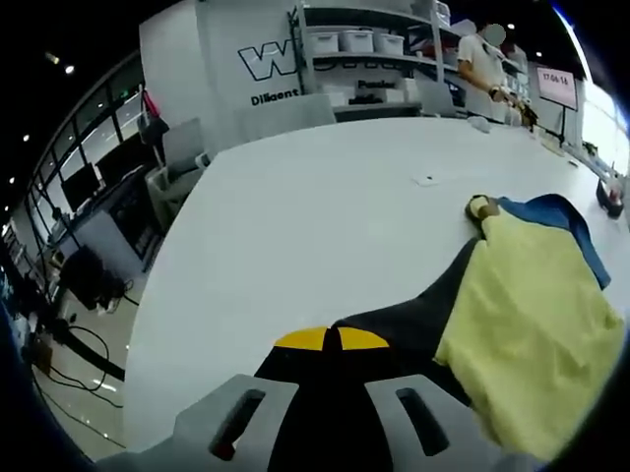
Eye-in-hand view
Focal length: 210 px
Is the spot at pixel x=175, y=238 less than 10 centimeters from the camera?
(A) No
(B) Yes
A
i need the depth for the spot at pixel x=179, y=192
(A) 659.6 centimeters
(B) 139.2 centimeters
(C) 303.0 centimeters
B
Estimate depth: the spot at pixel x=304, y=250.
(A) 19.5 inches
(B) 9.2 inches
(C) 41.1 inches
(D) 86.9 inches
B
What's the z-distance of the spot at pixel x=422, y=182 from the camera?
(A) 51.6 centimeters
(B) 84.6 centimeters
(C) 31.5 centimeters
C
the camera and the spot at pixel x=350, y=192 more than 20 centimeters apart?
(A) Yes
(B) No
A
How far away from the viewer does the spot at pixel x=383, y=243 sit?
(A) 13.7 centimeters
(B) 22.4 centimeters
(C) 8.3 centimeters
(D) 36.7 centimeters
B
